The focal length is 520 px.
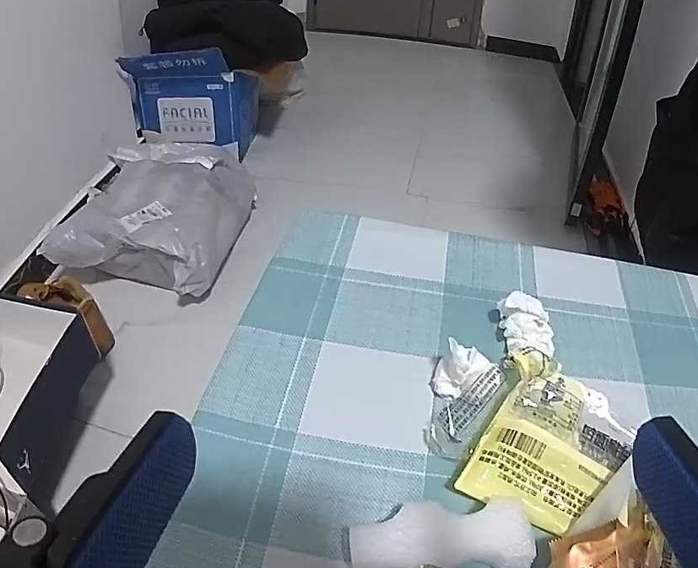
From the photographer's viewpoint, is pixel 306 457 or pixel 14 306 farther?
pixel 14 306

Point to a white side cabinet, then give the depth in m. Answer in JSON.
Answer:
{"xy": [23, 325], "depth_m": 0.683}

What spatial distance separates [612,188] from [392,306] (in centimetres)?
102.5

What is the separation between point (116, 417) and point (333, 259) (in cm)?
55.9

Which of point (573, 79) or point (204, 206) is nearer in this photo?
point (204, 206)

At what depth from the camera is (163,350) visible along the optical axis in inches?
33.67

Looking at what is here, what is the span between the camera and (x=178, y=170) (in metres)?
1.048

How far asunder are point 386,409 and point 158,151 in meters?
1.046

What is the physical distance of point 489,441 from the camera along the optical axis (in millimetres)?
263

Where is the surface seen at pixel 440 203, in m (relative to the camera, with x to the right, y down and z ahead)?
(0.217, -0.192, 1.215)

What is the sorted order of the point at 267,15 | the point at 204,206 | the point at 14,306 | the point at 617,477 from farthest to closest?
1. the point at 267,15
2. the point at 204,206
3. the point at 14,306
4. the point at 617,477

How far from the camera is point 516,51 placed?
219.4cm

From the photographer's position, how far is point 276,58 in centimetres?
125.1

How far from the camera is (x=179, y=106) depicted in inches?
47.39

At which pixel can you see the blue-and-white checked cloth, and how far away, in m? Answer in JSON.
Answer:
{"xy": [327, 342], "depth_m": 0.334}

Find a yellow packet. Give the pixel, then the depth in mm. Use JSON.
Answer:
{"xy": [538, 452], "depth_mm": 257}

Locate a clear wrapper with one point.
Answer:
[462, 418]

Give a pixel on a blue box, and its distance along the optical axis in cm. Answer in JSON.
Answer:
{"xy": [188, 101], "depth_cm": 119.3}

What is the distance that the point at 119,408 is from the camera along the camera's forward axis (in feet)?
2.504

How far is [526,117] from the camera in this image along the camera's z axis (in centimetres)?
163.4

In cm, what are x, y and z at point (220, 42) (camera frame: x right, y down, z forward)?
(-30.6, -54.6, 107.9)

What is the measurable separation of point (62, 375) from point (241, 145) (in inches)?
33.95

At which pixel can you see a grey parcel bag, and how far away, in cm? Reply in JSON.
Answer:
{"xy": [159, 224], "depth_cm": 89.9}
